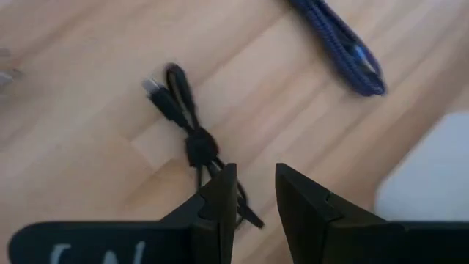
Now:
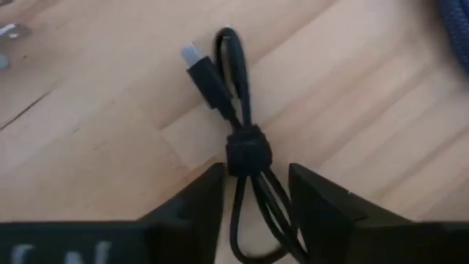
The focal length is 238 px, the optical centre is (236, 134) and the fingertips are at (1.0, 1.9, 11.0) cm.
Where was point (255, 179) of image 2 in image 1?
[208, 166]
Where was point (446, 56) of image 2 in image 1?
[334, 74]
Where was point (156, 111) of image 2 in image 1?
[125, 128]
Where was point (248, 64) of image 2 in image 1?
[191, 87]
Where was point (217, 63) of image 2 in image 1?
[169, 89]
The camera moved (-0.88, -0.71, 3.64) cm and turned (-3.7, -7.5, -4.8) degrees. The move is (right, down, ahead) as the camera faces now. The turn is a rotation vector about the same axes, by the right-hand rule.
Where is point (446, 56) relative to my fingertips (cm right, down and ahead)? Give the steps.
Match in image 1: (334, 74)
Lens distortion: small
Corrected for the turn = (334, 74) rotated by (3.7, 7.5, 4.8) degrees = (381, 63)
Disparity in x = 381 - 446 = -65 px
Pixels from centre = 381 - 236 = 145 px
Depth = (focal length * move right - pixels from centre * move ahead) / disparity = (238 * (-0.88) - 145 * 3.64) / (-65) = (-209.44 - 527.8) / (-65) = -737.24 / (-65) = 11.3 cm
Right of the camera = (x - centre x) * depth / focal length = (446 - 236) * 11.3 / 238 = 10.0 cm
Down from the camera = (y - centre y) * depth / focal length = (56 - 134) * 11.3 / 238 = -3.7 cm
Offset = (right, down, depth) - fingertips = (10.0, -3.7, 11.3) - (1.0, 1.9, 11.0) = (9.0, -5.6, 0.3) cm
Is that point where the fingertips would close? no
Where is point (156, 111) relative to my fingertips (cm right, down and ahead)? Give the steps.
Match in image 1: (125, 128)
Lens distortion: small
Corrected for the turn = (125, 128) rotated by (3.7, 7.5, 4.8) degrees = (162, 106)
Disparity in x = 162 - 156 = 6 px, too small to triangulate
Depth: about 9.5 cm
Right of the camera = (x - centre x) * depth / focal length = (156 - 236) * 9.5 / 238 = -3.2 cm
Down from the camera = (y - centre y) * depth / focal length = (111 - 134) * 9.5 / 238 = -0.9 cm
Offset = (right, down, depth) - fingertips = (-3.2, -0.9, 9.5) - (1.0, 1.9, 11.0) = (-4.2, -2.8, -1.5) cm
Is that point where the fingertips would close? no
